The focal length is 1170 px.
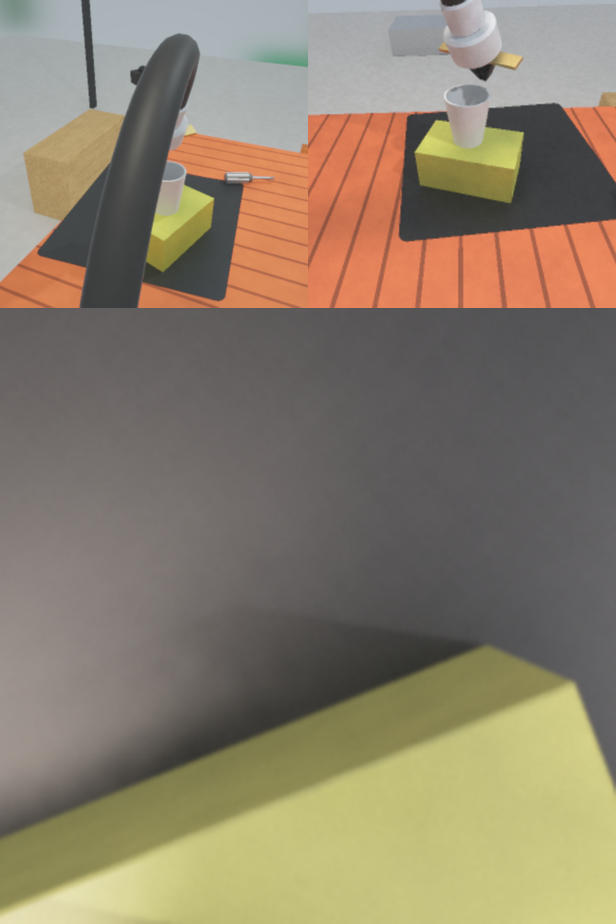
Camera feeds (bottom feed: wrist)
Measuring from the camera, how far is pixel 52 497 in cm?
28.0

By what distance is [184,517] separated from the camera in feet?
0.926

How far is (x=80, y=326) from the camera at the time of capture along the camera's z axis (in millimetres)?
277

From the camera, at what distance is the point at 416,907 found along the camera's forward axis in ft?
0.709

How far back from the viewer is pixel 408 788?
0.215 meters

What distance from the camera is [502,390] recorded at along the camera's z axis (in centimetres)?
28.5

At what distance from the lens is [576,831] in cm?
21.7

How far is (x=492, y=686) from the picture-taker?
0.786 feet

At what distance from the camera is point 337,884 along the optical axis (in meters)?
0.215
